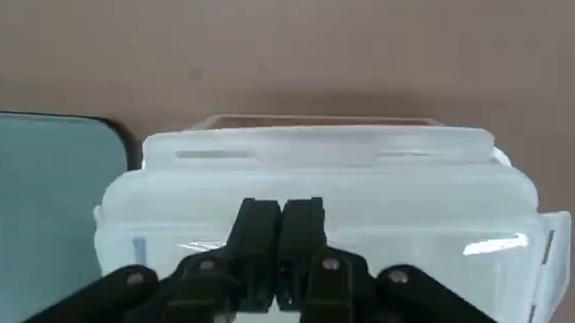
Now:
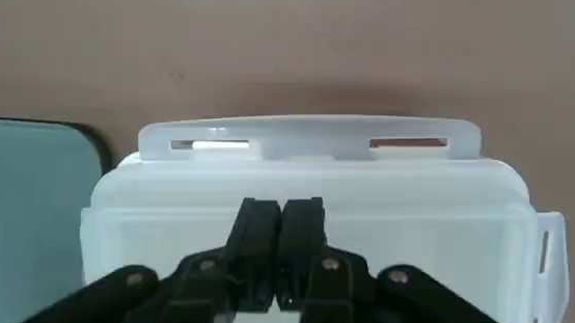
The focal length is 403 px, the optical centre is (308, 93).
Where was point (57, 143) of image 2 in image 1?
[82, 137]
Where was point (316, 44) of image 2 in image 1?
[320, 45]
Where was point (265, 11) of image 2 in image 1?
[274, 16]
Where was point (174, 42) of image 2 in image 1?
[191, 44]
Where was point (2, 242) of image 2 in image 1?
[31, 229]
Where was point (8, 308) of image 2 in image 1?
[36, 291]
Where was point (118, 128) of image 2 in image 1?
[139, 123]
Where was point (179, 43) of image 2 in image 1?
[195, 44]
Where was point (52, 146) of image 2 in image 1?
[78, 140]
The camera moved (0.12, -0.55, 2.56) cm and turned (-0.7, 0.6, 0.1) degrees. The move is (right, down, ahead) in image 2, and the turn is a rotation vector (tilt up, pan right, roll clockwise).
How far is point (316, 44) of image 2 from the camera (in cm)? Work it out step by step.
Match in image 1: (320, 45)
Lens distortion: small
With the camera's turn undone = (320, 45) rotated by (0.7, -0.6, -0.1) degrees = (316, 40)
Shift in y = 40 - 44 = -4 px, too small to triangulate
Depth by eye ≈ 29.7 cm
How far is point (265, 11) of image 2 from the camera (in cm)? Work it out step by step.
Match in image 1: (274, 16)
Lens distortion: small
With the camera's turn undone = (274, 16) rotated by (0.7, -0.6, -0.1) degrees = (270, 11)
Shift in x = 270 - 265 = 5 px, too small to triangulate
Depth by eye ≈ 29.4 cm
